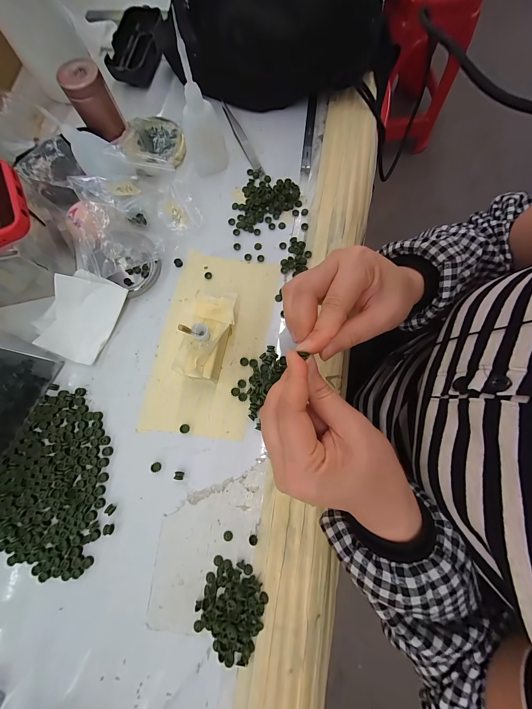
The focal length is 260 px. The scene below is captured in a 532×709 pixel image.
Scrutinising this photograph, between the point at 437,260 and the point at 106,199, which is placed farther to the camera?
the point at 106,199

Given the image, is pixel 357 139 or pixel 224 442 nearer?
pixel 224 442

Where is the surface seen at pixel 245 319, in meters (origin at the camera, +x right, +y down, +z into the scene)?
(-0.022, -0.038, 0.281)

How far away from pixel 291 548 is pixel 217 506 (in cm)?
7.5

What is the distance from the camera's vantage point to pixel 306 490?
0.150 metres

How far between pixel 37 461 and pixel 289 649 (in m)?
0.280

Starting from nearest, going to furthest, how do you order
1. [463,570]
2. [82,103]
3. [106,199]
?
[463,570]
[106,199]
[82,103]

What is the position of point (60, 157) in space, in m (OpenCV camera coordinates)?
(-0.230, -0.221, 0.291)

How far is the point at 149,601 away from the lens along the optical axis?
0.758 ft

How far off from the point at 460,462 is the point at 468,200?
1730 mm

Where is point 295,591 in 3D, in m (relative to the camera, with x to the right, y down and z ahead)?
(0.025, 0.203, 0.222)

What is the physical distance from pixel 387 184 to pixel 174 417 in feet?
4.744

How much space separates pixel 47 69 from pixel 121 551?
1.815 feet

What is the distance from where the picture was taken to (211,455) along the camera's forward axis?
9.98 inches

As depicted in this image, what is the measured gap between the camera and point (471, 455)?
0.171 metres

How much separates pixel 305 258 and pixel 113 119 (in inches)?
11.34

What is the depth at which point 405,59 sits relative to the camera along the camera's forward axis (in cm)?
99.5

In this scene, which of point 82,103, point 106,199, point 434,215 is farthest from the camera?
point 434,215

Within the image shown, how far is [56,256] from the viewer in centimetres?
27.8

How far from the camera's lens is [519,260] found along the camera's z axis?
274mm

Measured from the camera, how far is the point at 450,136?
107.4 cm

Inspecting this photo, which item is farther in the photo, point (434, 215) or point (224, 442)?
point (434, 215)

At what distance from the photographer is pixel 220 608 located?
0.722ft
